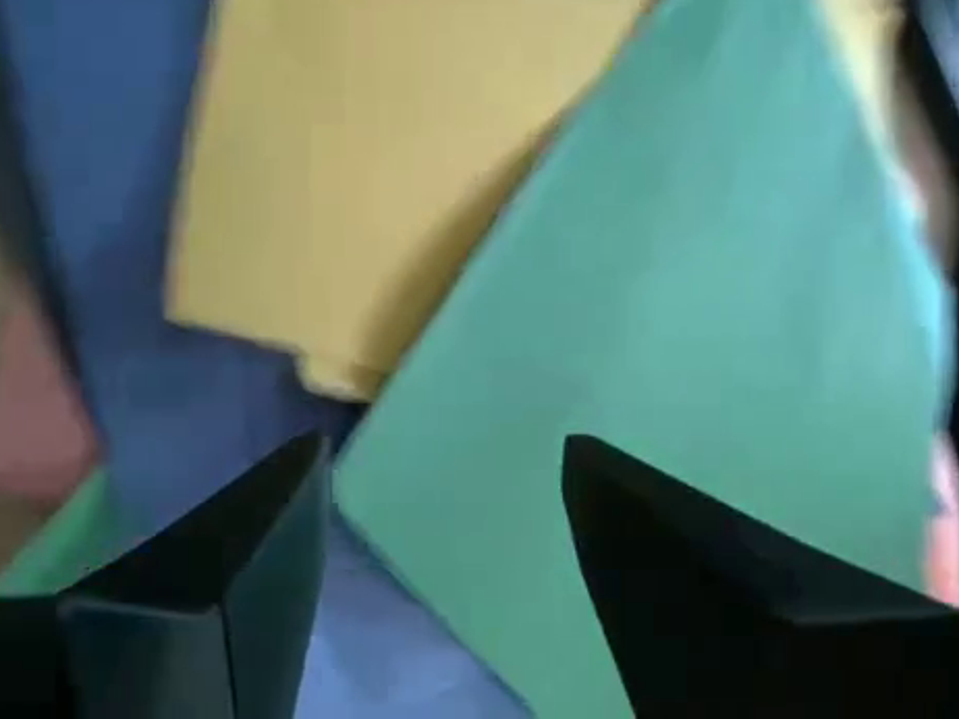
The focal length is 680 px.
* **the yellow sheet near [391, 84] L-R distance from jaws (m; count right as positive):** -0.010
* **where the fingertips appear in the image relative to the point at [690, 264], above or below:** below
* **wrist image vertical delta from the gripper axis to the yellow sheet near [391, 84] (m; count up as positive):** 0.058
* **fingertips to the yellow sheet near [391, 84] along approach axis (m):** 0.069
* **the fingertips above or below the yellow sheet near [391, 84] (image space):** below
